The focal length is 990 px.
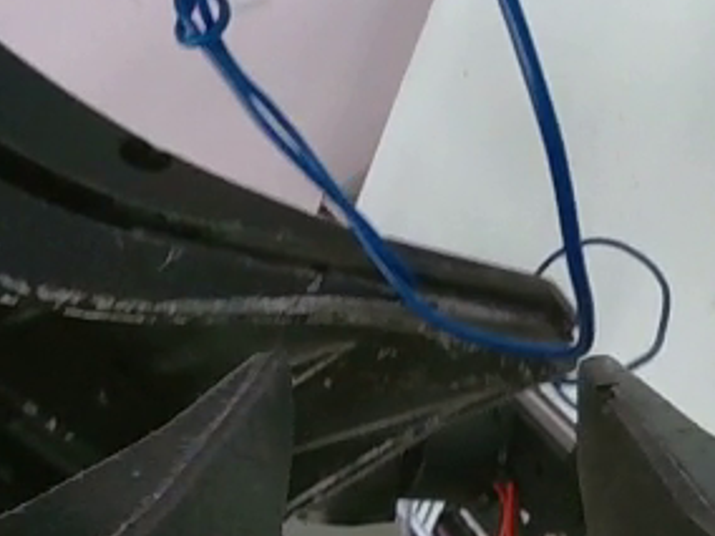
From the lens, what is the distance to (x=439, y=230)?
2.186 feet

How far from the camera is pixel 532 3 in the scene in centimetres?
61.8

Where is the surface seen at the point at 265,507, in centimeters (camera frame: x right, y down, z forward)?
(-1.1, 3.0, 12.5)

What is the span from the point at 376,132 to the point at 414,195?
0.126 metres

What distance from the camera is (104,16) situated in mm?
692

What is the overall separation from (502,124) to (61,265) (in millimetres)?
494

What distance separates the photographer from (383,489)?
0.482m

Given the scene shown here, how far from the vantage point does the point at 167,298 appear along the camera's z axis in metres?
0.159

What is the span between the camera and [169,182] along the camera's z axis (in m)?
0.175

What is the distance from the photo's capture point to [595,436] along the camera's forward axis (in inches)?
5.01

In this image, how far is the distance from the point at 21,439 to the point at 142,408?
21 mm

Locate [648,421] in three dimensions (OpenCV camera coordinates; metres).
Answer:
(0.033, 0.017, 0.109)

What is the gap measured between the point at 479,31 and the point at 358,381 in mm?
531

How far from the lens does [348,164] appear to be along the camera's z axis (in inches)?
32.04

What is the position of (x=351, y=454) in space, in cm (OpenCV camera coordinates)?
(-0.1, 3.4, 18.3)

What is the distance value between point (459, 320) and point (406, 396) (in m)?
0.019

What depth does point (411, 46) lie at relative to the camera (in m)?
0.788

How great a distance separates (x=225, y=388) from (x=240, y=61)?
640mm
